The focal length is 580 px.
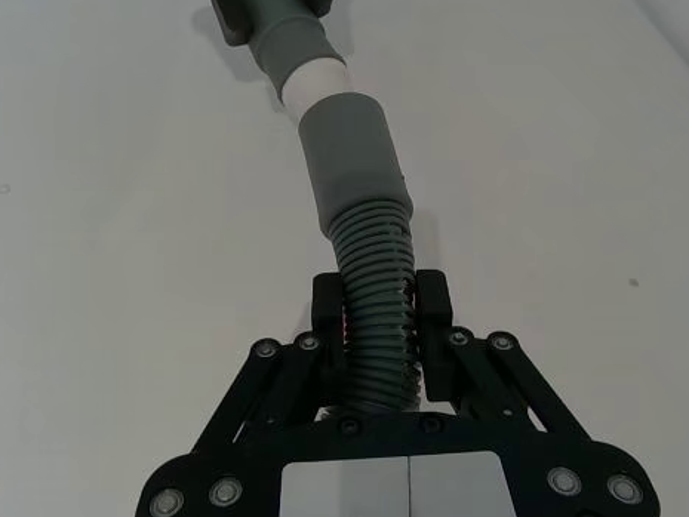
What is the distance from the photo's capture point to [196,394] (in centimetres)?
23.9

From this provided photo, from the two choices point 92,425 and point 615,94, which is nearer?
point 92,425

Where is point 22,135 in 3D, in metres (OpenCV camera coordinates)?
(-0.158, -0.061, 0.285)

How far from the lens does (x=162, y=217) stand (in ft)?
0.897

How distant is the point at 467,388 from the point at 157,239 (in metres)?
0.175

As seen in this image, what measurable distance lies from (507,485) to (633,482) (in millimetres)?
24

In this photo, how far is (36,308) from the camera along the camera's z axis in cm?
24.8

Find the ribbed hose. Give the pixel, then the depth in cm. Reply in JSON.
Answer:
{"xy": [380, 298], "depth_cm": 15.8}

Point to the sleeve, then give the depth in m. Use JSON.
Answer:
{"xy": [351, 159], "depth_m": 0.168}

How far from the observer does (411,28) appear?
1.129 ft

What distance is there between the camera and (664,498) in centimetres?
24.1

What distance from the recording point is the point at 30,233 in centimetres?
26.3

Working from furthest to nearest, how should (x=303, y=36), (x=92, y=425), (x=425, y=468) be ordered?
(x=92, y=425) > (x=303, y=36) > (x=425, y=468)

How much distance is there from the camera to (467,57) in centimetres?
33.9

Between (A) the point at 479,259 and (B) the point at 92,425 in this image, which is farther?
(A) the point at 479,259

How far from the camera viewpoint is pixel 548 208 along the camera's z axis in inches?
11.73

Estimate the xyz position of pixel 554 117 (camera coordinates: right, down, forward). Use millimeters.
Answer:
(120, -80, 325)

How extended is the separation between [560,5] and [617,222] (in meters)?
0.163

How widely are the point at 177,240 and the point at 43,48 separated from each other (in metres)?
0.142
